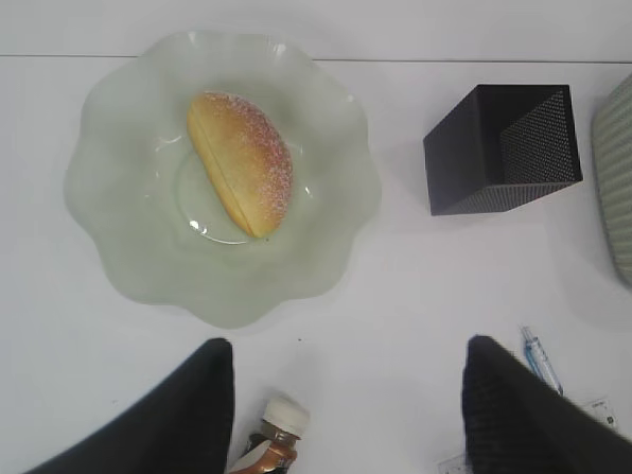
How far away is the coffee at column 265, row 467 from the hand's fingertips? Answer in meters.
0.274 m
